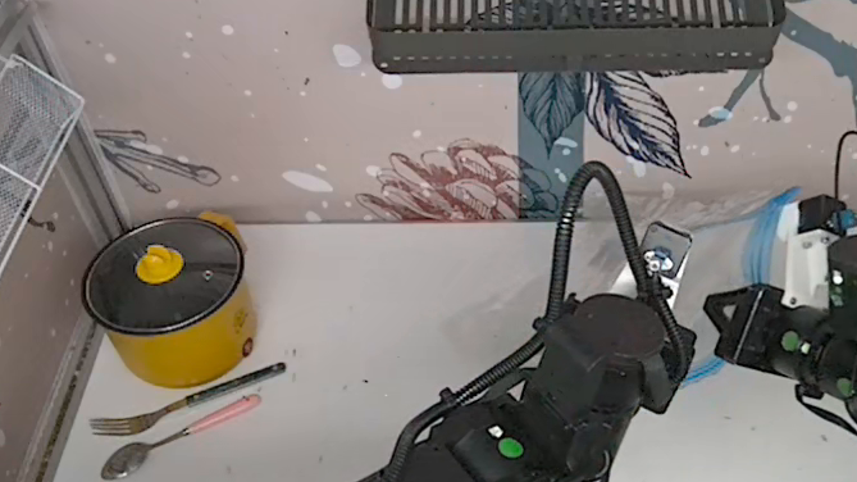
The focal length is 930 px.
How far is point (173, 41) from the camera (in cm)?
107.0
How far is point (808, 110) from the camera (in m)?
1.15
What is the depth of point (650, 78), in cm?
112.7
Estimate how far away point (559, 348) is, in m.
0.56
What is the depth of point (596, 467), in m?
0.61
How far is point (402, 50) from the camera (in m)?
0.92
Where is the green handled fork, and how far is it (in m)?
(105, 427), 1.029 m
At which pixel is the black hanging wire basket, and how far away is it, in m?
(432, 10), 0.948 m
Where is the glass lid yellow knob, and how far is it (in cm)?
(168, 273), 99.6 cm
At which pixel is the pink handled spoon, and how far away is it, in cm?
(131, 455), 101.5 cm
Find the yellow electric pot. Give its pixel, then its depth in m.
(171, 295), 1.090 m
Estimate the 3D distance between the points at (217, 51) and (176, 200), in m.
0.25
